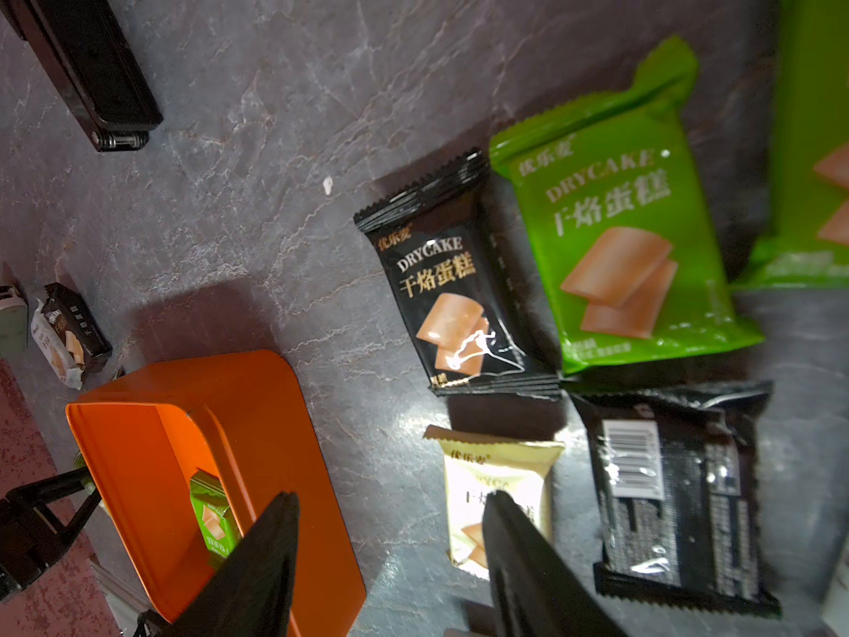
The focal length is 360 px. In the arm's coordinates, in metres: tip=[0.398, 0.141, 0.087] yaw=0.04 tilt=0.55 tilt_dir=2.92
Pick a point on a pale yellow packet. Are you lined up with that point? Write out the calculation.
Pale yellow packet: pixel (490, 463)
Where the gripper would land: (467, 399)
Offset right in the image ~ 0.012 m
Offset up in the image ~ -0.023 m
Image right, in the arm's axes = (cos(yaw), sin(yaw)) = (cos(0.04), sin(0.04)) = (0.999, 0.040)
Image up, in the arm's axes = (-sin(yaw), cos(yaw)) = (-0.040, 0.999)
Move = offset right * image right + offset up * image up = 0.012 * (0.999, 0.040) + (-0.023) * (-0.040, 0.999) = (0.013, -0.022) m
Target = tip + move = (0.398, 0.141) + (0.013, -0.022) = (0.411, 0.119) m
Length of the move = sqrt(0.013**2 + (-0.022)**2) = 0.026 m
Lined up (within 0.02 m)? 0.026 >= 0.02, so no
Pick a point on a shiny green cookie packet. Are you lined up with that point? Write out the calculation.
Shiny green cookie packet: pixel (596, 162)
Where the gripper would land: (467, 399)
Offset right in the image ~ 0.031 m
Offset up in the image ~ 0.084 m
Image right, in the arm's axes = (cos(yaw), sin(yaw)) = (cos(0.04), sin(0.04)) = (0.999, 0.040)
Image up, in the arm's axes = (-sin(yaw), cos(yaw)) = (-0.040, 0.999)
Move = offset right * image right + offset up * image up = 0.031 * (0.999, 0.040) + 0.084 * (-0.040, 0.999) = (0.028, 0.085) m
Target = tip + move = (0.398, 0.141) + (0.028, 0.085) = (0.426, 0.226) m
Length of the move = sqrt(0.028**2 + 0.085**2) = 0.089 m
Lined up (within 0.02 m)? 0.089 >= 0.02, so no
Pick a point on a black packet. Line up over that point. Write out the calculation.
Black packet: pixel (426, 231)
Where the gripper would land: (467, 399)
Offset right in the image ~ -0.019 m
Offset up in the image ~ 0.063 m
Image right, in the arm's axes = (cos(yaw), sin(yaw)) = (cos(0.04), sin(0.04)) = (0.999, 0.040)
Image up, in the arm's axes = (-sin(yaw), cos(yaw)) = (-0.040, 0.999)
Move = offset right * image right + offset up * image up = -0.019 * (0.999, 0.040) + 0.063 * (-0.040, 0.999) = (-0.022, 0.062) m
Target = tip + move = (0.398, 0.141) + (-0.022, 0.062) = (0.376, 0.203) m
Length of the move = sqrt((-0.022)**2 + 0.062**2) = 0.066 m
Lined up before moving (within 0.02 m)? 0.066 >= 0.02, so no
